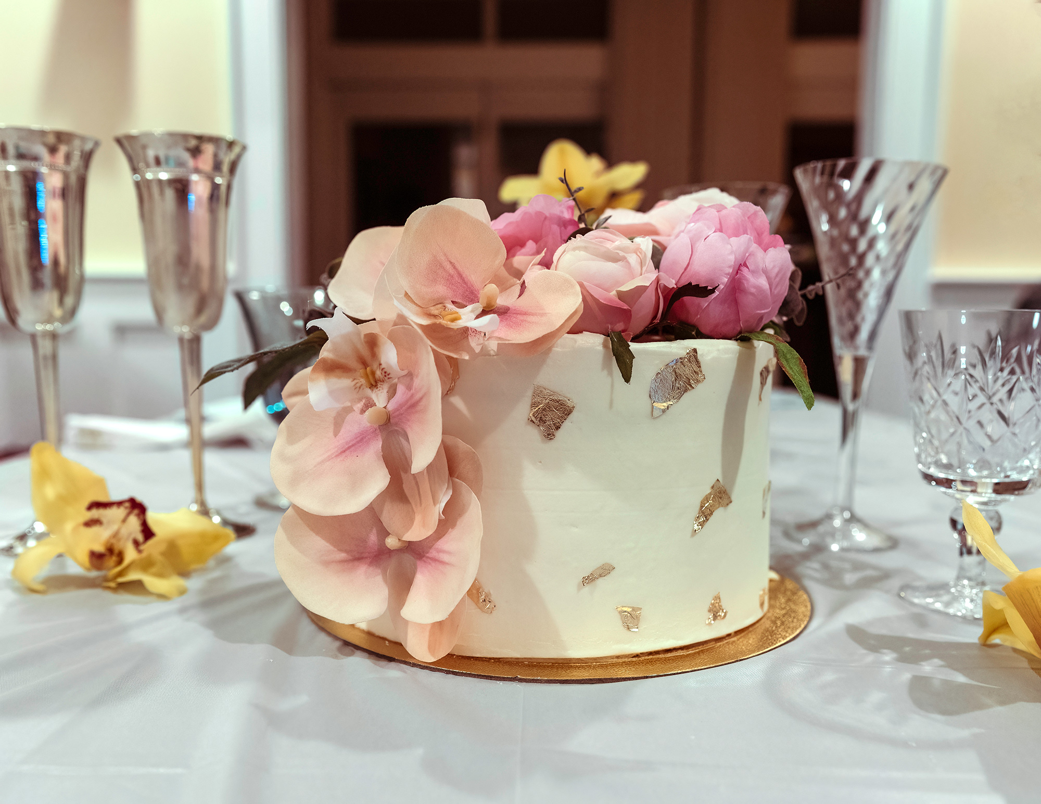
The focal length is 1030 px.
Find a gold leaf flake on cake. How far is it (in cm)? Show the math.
Pixel: (674, 382)
Opposite edges: (650, 417), (696, 350)
Apparent size = sqrt((696 - 650)^2 + (417 - 350)^2) = 81 px
True size ≈ 3.5 cm
Depth = focal length * true size / apparent size = 1030 * 3.5 / 81 = 44.5 cm
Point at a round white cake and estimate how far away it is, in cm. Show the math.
Pixel: (615, 496)
Opposite edges: (474, 655), (752, 343)
Apparent size = sqrt((752 - 474)^2 + (655 - 343)^2) = 418 px
True size ≈ 18.5 cm
Depth = focal length * true size / apparent size = 1030 * 18.5 / 418 = 45.6 cm
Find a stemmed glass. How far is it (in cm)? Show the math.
Pixel: (187, 253)
Opposite edges: (175, 131), (206, 515)
Apparent size = sqrt((206 - 175)^2 + (515 - 131)^2) = 385 px
True size ≈ 24.1 cm
Depth = focal length * true size / apparent size = 1030 * 24.1 / 385 = 64.5 cm
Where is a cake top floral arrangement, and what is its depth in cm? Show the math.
Pixel: (466, 313)
Opposite edges: (275, 546), (720, 192)
Apparent size = sqrt((720 - 275)^2 + (546 - 192)^2) = 569 px
True size ≈ 23.8 cm
Depth = focal length * true size / apparent size = 1030 * 23.8 / 569 = 43.1 cm
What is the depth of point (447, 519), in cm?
43.1
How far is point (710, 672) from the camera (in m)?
0.445
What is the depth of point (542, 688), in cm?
42.8
